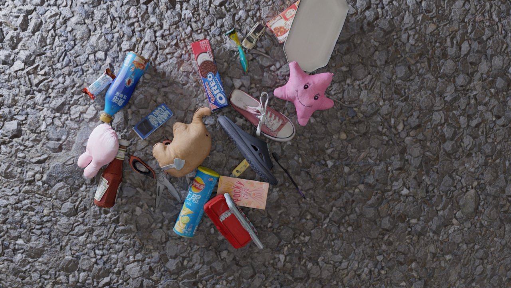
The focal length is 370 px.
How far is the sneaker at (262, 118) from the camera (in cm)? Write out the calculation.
Edges: (239, 89), (285, 142)
Physical size across the line of sight ≈ 21.2 cm
Size in pixels = √((285 - 239)² + (142 - 89)²) = 70 px
Distance from the camera = focal length · physical size / size in pixels = 370 · 21.2 / 70 = 112.1 cm
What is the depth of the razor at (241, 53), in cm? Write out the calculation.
Edges: (227, 31), (247, 70)
Physical size across the line of sight ≈ 13.3 cm
Size in pixels = √((247 - 227)² + (70 - 31)²) = 44 px
Distance from the camera = focal length · physical size / size in pixels = 370 · 13.3 / 44 = 111.8 cm
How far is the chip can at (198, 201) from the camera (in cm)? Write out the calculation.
Edges: (210, 169), (182, 236)
Physical size across the line of sight ≈ 22.4 cm
Size in pixels = √((210 - 182)² + (236 - 169)²) = 73 px
Distance from the camera = focal length · physical size / size in pixels = 370 · 22.4 / 73 = 113.5 cm
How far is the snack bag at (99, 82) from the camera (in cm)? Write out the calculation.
Edges: (84, 93), (110, 69)
Physical size across the line of sight ≈ 10.3 cm
Size in pixels = √((110 - 84)² + (93 - 69)²) = 35 px
Distance from the camera = focal length · physical size / size in pixels = 370 · 10.3 / 35 = 108.9 cm
